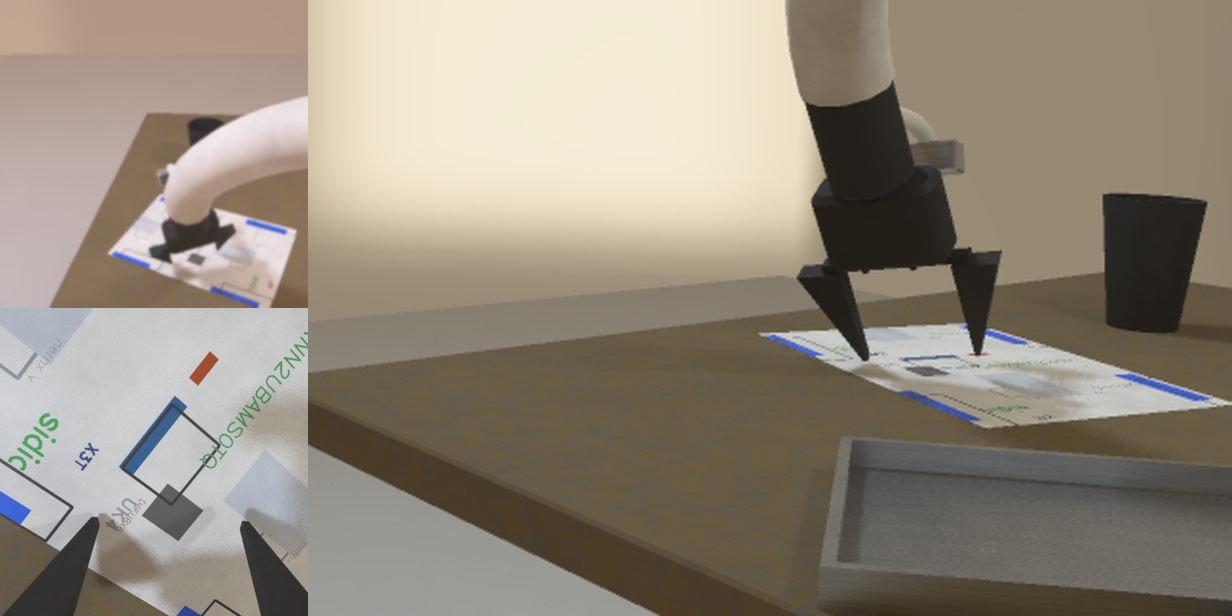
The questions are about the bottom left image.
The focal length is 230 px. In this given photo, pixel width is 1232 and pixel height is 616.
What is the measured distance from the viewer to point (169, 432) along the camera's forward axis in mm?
133

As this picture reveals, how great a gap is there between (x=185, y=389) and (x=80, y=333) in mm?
61

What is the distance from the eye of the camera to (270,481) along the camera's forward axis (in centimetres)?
14.5

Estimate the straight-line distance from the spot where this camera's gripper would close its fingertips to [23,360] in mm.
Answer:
113

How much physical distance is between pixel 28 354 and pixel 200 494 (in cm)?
11.9

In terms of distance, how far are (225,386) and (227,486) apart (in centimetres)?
6.0

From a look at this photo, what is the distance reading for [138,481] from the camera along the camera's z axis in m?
0.137

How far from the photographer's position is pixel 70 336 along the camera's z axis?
120 mm

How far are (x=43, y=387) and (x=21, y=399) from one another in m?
0.013

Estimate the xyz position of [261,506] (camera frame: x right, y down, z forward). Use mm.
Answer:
(69, 29, 147)

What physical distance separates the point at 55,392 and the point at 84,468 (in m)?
0.043

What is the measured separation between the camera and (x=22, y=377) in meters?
0.121

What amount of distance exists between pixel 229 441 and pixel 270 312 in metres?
0.075

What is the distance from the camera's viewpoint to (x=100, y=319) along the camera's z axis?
12.0cm

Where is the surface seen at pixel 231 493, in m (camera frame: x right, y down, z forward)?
(0.049, 0.019, 0.144)

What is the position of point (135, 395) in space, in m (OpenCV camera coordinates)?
(-0.010, -0.036, 0.128)

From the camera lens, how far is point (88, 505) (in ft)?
0.446

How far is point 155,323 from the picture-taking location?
0.122 metres

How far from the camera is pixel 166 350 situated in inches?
4.93
